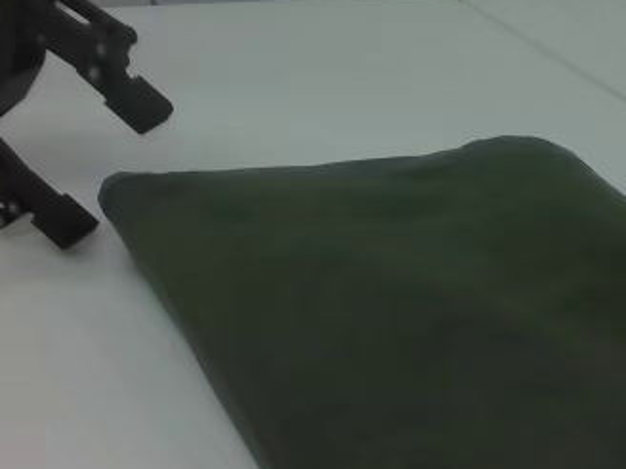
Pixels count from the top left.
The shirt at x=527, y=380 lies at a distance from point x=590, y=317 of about 2.1 in.
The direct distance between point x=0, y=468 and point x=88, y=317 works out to 3.4 in.
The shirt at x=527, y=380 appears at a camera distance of 15.4 in.
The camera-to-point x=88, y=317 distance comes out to 16.8 in.
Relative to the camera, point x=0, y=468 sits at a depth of 13.9 in.
